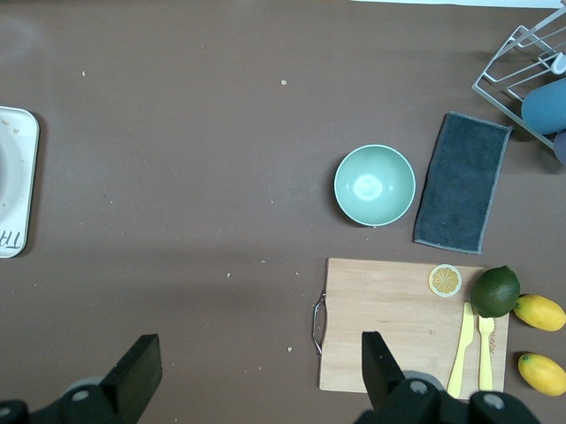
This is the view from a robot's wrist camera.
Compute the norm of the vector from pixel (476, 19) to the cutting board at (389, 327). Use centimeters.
Approximately 56.9 centimeters.

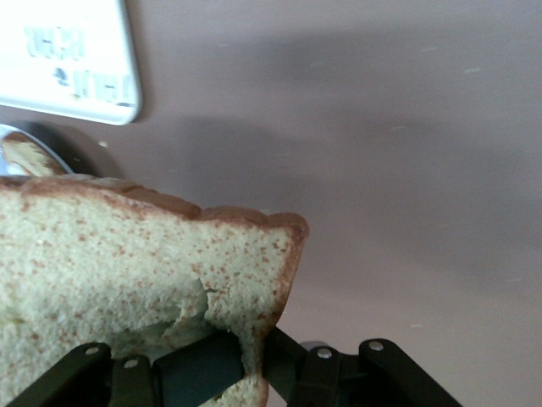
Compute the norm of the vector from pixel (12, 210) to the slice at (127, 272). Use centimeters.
Approximately 4.9 centimeters.

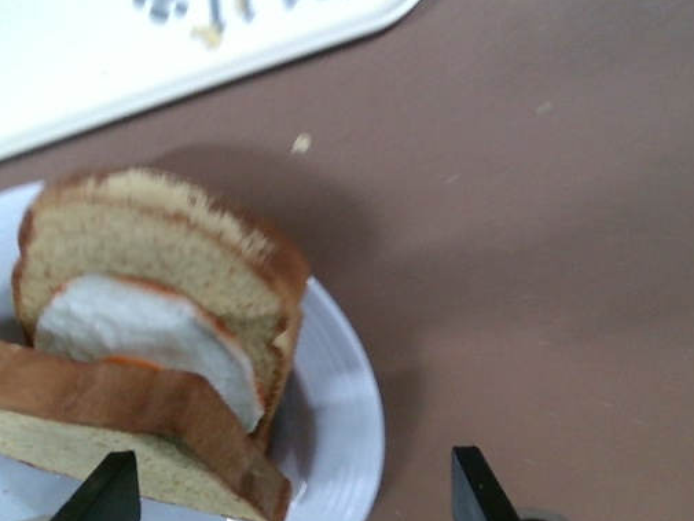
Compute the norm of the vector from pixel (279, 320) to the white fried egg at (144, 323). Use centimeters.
Approximately 4.5 centimeters.

